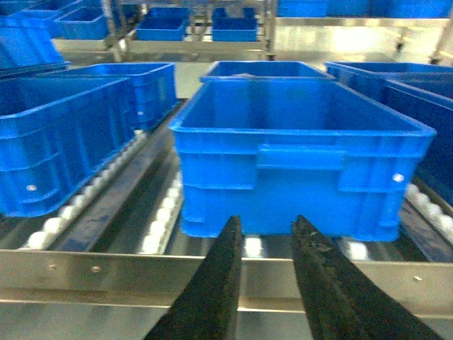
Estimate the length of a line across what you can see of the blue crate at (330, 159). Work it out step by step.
True size ≈ 29.6 cm
Opposite edges: (179, 156), (417, 161)
Size in pixels = √((417 − 179)² + (161 − 156)²) = 238 px
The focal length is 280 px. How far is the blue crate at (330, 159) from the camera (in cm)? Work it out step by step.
Depth = focal length × true size / size in pixels = 280 × 29.6 / 238 = 34.8 cm
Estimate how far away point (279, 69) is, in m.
1.079
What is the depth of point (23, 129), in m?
0.399
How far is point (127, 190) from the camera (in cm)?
52.4
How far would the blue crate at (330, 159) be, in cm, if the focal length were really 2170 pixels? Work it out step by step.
Depth = focal length × true size / size in pixels = 2170 × 29.6 / 238 = 269.9 cm
